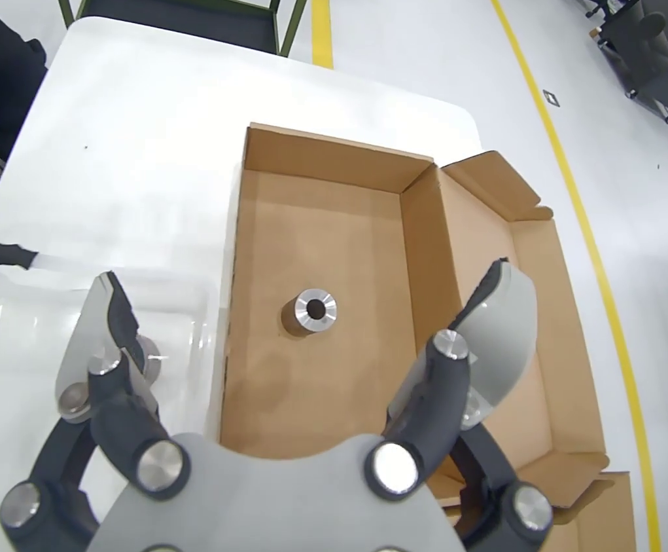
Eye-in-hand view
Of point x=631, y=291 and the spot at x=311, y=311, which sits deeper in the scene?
Point x=631, y=291.
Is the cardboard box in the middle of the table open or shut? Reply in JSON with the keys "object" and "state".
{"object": "cardboard box", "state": "open"}
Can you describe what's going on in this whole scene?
A two-fingered gripper is held above a white table, where a brown cardboard box holds a single shiny metal ring-shaped part with a hole through it. A clear plastic container sits to the left of the box. Beyond the table there is a pale floor marked with yellow lines.
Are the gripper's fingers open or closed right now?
Open, with the fingers spread apart.
